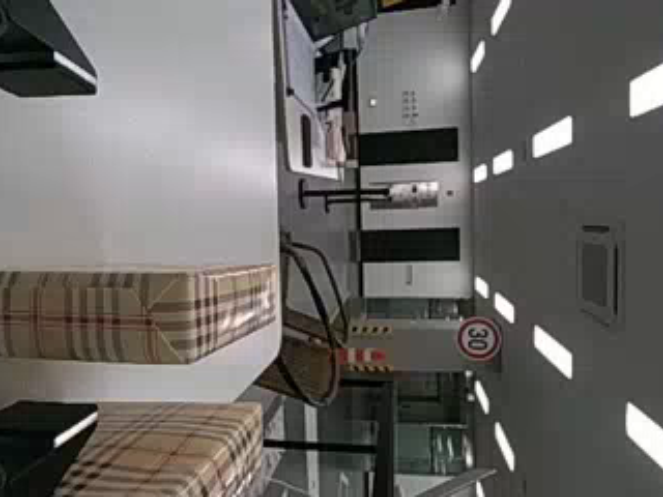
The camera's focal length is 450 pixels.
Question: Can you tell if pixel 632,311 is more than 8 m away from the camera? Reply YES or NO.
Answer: NO.

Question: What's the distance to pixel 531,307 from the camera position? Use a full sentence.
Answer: The depth at pixel 531,307 is 6.00 m.

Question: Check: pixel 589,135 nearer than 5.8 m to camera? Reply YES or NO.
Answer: YES.

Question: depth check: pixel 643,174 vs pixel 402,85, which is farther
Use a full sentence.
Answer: From the camera's viewpoint, the farther of pixel 643,174 and pixel 402,85 is pixel 402,85.

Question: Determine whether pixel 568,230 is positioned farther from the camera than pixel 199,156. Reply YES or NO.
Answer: YES.

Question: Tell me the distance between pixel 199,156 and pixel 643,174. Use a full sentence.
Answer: The real-world distance between pixel 199,156 and pixel 643,174 is approximately 3.75 m.

